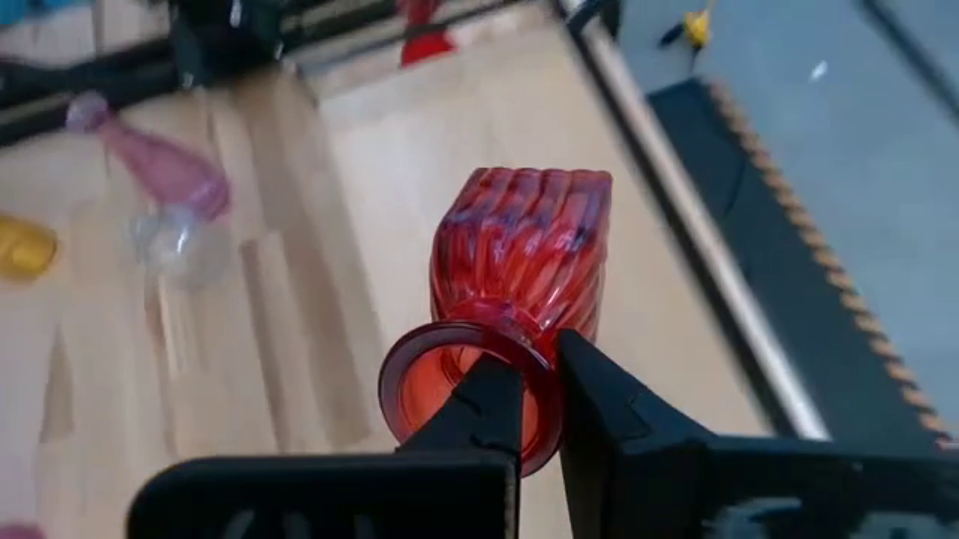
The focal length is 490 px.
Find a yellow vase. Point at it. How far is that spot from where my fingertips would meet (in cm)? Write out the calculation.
Where the fingertips would meet: pixel (536, 354), depth ≈ 10.9 cm
Yellow vase: pixel (27, 240), depth ≈ 48.8 cm
Ahead = object depth − fingertip depth = 48.8 − 10.9 = 37.9 cm
Right of the fingertips ≈ -48.0 cm
Down from the fingertips ≈ -5.0 cm
Distance = √(ahead² + right² + down²) = √(37.9² + (-48.0)² + (-5.0)²) = 61.4 cm
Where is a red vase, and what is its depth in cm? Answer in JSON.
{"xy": [517, 261], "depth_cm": 11.0}
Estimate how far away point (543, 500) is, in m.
0.274
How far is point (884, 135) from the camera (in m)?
1.383
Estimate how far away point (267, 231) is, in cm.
50.5
